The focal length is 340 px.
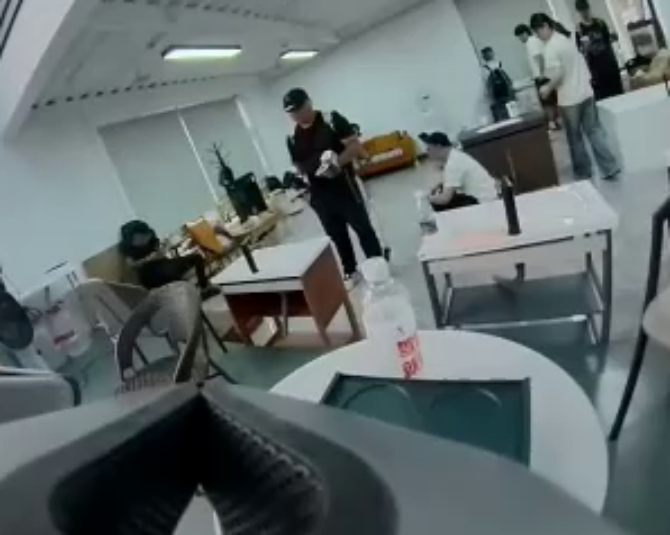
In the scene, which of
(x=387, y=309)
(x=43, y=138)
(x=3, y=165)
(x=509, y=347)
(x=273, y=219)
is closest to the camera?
(x=387, y=309)

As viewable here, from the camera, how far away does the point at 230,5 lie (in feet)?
9.36

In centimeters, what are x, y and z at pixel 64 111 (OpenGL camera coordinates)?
(-317.8, 189.7, -292.4)

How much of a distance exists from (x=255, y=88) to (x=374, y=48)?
2165mm

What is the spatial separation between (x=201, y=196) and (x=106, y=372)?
10.495 ft

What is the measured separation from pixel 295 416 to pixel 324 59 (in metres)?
6.47

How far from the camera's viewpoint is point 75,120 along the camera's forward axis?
307.0cm

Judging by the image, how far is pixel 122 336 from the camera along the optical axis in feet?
4.41

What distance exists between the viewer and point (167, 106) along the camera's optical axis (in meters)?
4.29

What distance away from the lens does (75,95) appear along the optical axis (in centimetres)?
293.4

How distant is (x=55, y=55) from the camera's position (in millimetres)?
1635

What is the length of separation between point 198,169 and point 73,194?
208.7 centimetres

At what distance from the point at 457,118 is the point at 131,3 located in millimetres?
4950

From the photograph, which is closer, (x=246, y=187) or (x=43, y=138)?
(x=43, y=138)

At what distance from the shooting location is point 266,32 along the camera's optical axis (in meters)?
3.85

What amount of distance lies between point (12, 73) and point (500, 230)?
3.77 m

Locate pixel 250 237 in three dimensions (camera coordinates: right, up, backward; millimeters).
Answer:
(-1104, 397, -4449)

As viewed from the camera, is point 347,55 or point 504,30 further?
point 347,55

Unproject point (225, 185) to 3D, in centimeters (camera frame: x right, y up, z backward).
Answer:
(-164.7, 127.5, -498.1)

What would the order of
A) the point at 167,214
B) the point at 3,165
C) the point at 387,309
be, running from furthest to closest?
the point at 167,214
the point at 3,165
the point at 387,309

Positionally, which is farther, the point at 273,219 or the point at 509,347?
the point at 273,219

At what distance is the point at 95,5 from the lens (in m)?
1.40

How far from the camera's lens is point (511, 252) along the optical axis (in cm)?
124.7
